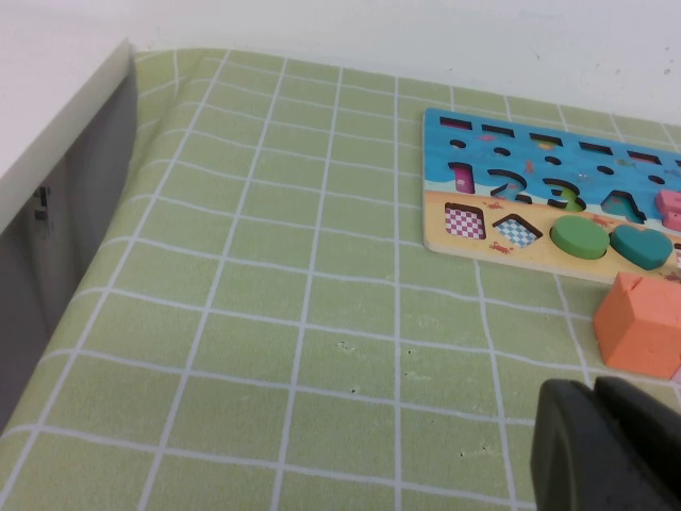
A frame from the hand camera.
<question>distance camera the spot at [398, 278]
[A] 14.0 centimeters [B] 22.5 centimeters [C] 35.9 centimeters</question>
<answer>C</answer>
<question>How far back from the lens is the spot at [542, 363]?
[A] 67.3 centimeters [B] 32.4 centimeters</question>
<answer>B</answer>
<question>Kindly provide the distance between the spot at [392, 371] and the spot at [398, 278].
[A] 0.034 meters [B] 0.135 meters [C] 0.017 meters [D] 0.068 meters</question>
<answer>D</answer>
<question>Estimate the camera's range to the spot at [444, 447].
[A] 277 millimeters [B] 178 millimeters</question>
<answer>A</answer>
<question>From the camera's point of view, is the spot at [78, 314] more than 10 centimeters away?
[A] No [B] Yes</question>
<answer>B</answer>
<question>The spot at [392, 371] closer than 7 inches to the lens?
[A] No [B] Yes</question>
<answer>A</answer>
